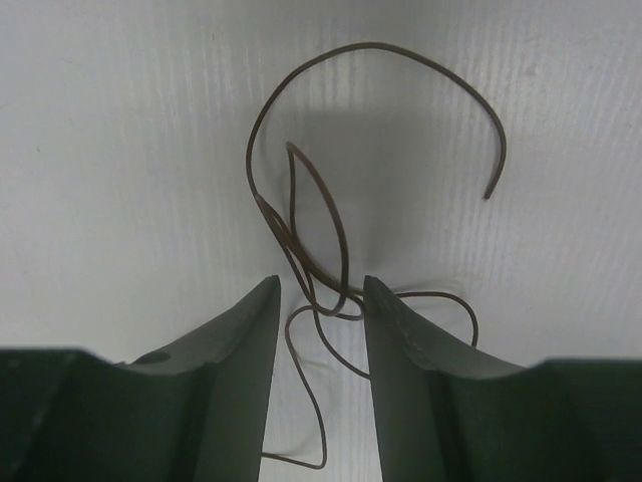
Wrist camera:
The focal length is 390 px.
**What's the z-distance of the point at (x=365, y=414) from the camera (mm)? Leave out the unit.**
197

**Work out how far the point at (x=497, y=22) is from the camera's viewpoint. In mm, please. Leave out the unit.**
127

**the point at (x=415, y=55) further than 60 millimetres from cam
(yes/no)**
yes

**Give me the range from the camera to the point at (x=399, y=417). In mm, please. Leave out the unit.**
84

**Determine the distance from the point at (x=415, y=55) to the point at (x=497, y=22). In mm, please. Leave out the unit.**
27

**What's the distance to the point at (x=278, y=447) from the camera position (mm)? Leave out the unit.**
217

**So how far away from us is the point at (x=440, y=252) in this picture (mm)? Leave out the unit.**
157

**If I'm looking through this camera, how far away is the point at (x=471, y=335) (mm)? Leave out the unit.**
168

